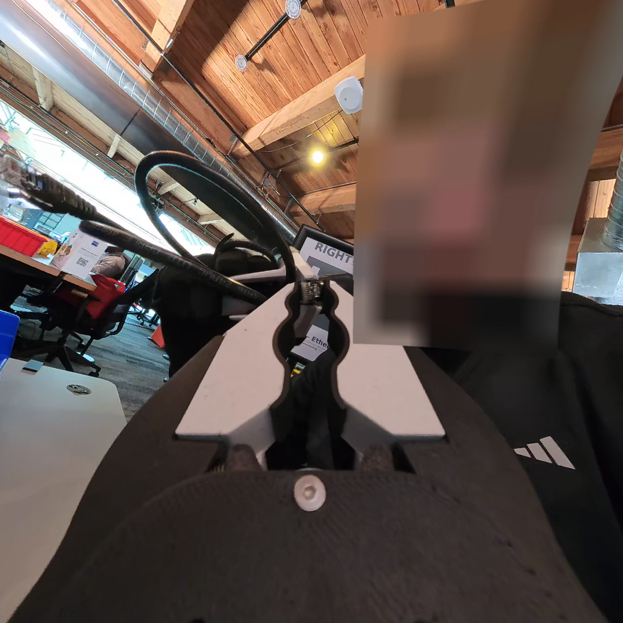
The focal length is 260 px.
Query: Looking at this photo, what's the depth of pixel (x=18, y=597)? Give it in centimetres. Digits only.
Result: 17.2
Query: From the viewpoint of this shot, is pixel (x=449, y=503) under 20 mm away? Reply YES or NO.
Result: NO
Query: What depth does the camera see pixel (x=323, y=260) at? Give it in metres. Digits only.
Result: 0.633
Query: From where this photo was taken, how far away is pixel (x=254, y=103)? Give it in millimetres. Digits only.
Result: 3264
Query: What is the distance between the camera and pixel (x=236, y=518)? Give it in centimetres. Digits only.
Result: 4.6
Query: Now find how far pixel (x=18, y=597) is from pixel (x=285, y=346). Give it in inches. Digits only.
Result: 10.2
